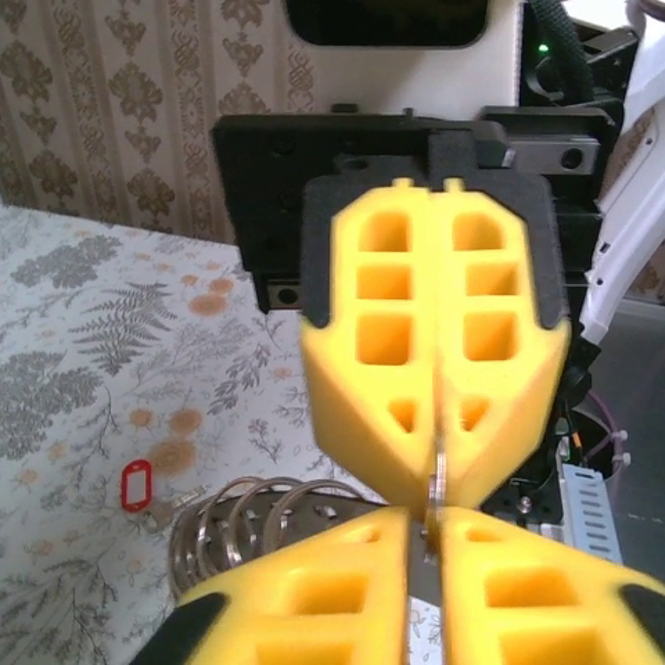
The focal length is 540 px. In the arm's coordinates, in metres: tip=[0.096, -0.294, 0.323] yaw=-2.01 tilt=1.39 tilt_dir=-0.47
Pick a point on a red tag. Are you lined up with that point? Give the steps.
Red tag: pixel (136, 486)
Going straight down, the gripper lands at: (422, 530)
Offset right in the picture: about -0.187 m
Offset up in the picture: about 0.216 m
Picture right, in the arm's axes = (cos(yaw), sin(yaw)) = (cos(-2.01), sin(-2.01)) = (-0.425, -0.905)
Picture up, in the arm's axes = (-sin(yaw), cos(yaw)) = (0.905, -0.425)
Move = offset right * picture right + offset up * picture up = -0.187 * (-0.425, -0.905) + 0.216 * (0.905, -0.425) = (0.275, 0.077) m
New position = tip + move = (0.096, -0.294) + (0.275, 0.077) = (0.371, -0.217) m
Distance to move = sqrt(0.275^2 + 0.077^2) = 0.286 m
Lined up (within 0.02 m)? 0.286 >= 0.02, so no
